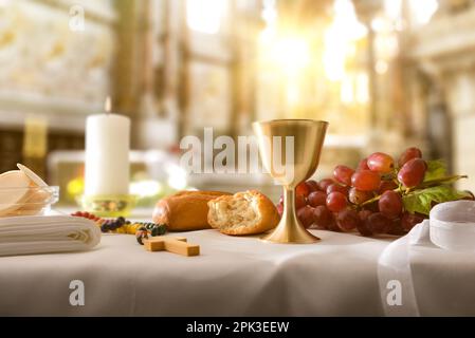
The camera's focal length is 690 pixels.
How far does the white pillar candle lie from the point of view of this shot (millimetres)? Answer: About 1084 millimetres.
Depth estimate for the point at x=247, y=275, please. I need it in millimetres. Answer: About 690 millimetres.
Looking at this photo, what's the depth of the candle holder (millimetres)? Answer: About 1065 millimetres.
Which is more close to camera, the chalice cup or the point at x=326, y=263? Answer: The point at x=326, y=263.
Q: distance between the bunch of red grapes near x=363, y=195 and the white pillar candle near x=107, y=154 (millimetres)? Answer: About 424 millimetres.
